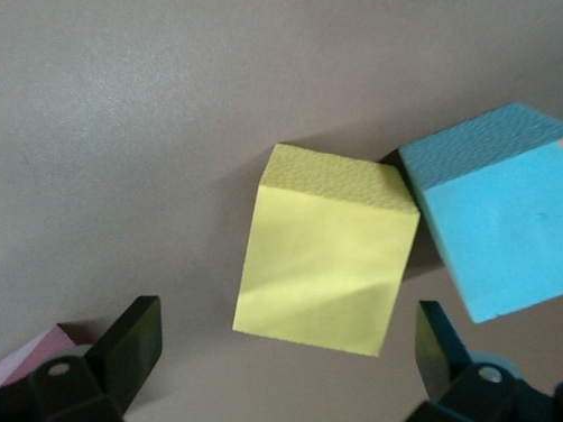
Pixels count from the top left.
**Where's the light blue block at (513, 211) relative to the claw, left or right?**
right

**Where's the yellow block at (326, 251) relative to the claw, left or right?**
right

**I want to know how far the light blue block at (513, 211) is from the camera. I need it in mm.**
156 millimetres

